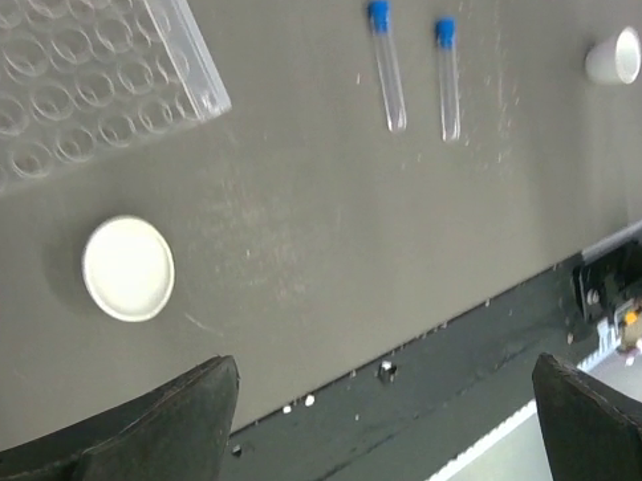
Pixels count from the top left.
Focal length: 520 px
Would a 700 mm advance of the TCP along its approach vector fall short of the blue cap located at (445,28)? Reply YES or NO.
NO
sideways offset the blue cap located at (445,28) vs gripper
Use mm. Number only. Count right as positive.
44
